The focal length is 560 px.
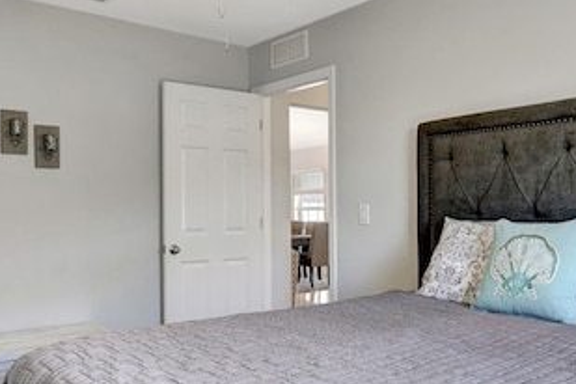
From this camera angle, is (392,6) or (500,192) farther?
(392,6)

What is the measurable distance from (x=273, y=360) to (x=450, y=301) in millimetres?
1235

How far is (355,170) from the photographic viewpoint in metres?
3.59

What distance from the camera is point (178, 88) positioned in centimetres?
403

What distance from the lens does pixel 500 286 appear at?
2.12 m

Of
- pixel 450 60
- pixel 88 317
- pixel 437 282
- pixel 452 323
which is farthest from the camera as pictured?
pixel 88 317

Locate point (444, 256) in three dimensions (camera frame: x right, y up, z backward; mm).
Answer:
(728, -302, -2586)

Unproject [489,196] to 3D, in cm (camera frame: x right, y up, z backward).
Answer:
(99, -3, -276)

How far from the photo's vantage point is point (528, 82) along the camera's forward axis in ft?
8.97

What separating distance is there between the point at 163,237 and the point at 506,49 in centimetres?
246

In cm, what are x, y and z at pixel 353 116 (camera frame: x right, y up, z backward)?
(42, 47, -362)

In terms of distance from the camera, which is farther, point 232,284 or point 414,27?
point 232,284

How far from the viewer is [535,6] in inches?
107

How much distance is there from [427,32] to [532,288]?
1701 mm

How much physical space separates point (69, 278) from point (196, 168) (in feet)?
3.74

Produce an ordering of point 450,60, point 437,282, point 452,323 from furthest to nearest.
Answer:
1. point 450,60
2. point 437,282
3. point 452,323

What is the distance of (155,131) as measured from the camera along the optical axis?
400cm

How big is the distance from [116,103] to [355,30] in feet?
5.38

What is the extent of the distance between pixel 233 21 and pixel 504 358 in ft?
10.0

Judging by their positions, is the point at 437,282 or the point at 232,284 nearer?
the point at 437,282

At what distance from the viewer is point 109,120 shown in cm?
381

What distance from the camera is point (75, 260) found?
3.61 meters

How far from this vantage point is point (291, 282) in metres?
4.69
